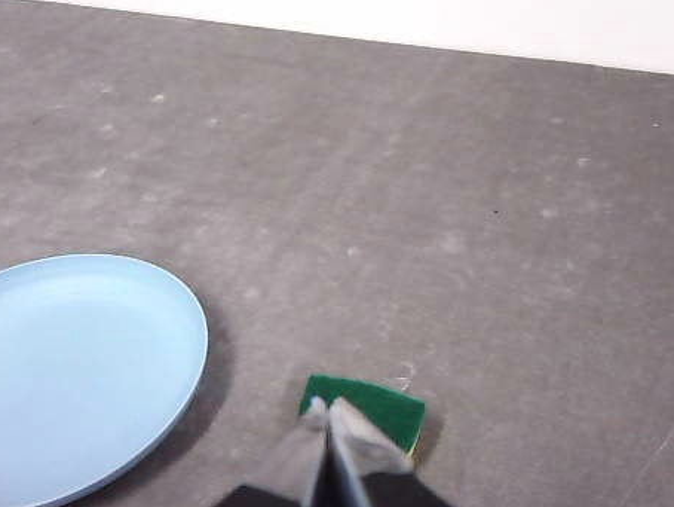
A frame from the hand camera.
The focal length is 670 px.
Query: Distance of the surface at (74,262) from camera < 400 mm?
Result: no
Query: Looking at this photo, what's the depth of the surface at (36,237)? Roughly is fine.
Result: 530 mm
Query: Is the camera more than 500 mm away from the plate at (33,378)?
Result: no
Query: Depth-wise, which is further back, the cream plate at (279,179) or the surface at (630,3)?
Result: cream plate not visible
